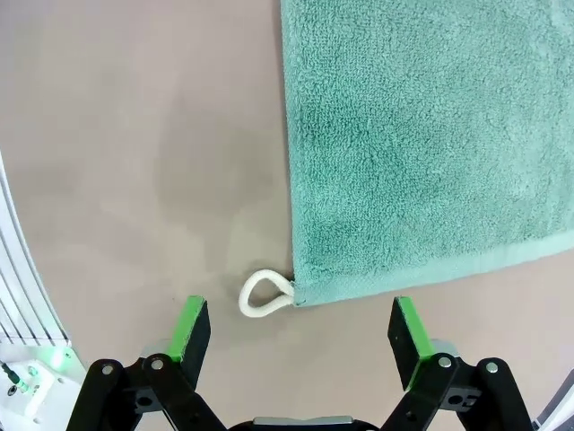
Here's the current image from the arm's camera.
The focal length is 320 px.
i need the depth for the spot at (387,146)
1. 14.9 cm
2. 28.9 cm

1.

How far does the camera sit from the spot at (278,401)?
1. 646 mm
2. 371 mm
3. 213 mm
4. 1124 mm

3.

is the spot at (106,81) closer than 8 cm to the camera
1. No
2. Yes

1.

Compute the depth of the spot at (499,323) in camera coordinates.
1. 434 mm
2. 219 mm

2.

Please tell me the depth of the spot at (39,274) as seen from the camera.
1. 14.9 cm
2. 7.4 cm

1.

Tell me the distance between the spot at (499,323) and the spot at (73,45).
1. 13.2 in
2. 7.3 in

1.

